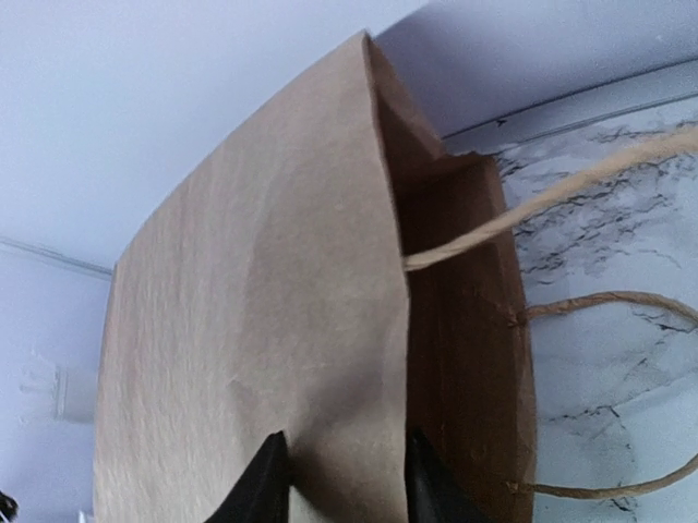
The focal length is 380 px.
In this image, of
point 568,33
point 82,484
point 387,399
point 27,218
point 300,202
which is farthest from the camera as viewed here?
point 82,484

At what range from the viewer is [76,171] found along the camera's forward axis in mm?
338

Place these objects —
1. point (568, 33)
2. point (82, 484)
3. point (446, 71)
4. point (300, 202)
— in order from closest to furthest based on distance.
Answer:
point (300, 202), point (568, 33), point (446, 71), point (82, 484)

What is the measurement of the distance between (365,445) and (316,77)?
0.394ft

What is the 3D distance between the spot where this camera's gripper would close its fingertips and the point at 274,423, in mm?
20

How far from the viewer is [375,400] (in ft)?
0.247

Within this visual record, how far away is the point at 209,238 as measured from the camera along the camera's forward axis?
152 mm

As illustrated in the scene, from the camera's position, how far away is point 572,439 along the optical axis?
121 mm

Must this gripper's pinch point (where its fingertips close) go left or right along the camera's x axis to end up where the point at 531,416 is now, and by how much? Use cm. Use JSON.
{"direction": "right", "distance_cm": 8.1}

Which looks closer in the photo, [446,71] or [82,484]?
[446,71]

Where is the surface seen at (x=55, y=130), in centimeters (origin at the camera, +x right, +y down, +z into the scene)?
(-25.6, -11.5, 25.8)

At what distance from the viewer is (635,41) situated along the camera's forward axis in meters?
0.123

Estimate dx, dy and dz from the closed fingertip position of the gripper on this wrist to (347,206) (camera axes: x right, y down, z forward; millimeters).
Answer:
(1, -65, 3)

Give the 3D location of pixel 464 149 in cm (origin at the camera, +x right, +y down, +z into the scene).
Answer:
(7.3, -6.4, 20.9)

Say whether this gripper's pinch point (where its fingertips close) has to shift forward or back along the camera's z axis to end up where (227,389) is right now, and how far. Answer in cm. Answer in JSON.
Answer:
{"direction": "forward", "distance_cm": 2.2}

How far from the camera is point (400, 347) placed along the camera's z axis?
0.076 metres

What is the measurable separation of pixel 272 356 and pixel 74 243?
78.7 cm

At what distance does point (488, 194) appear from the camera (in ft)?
0.577

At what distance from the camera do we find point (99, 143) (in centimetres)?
28.1

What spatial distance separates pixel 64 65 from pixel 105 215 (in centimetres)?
33.1

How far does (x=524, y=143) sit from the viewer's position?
176 millimetres

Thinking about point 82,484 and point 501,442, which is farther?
point 82,484

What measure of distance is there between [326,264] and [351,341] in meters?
0.022

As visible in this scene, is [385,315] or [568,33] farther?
[568,33]

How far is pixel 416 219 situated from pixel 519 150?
6.8 cm

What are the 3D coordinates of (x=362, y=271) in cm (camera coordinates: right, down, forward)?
(0.5, 0.3, 8.7)

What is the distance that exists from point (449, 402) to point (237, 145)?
0.156 metres
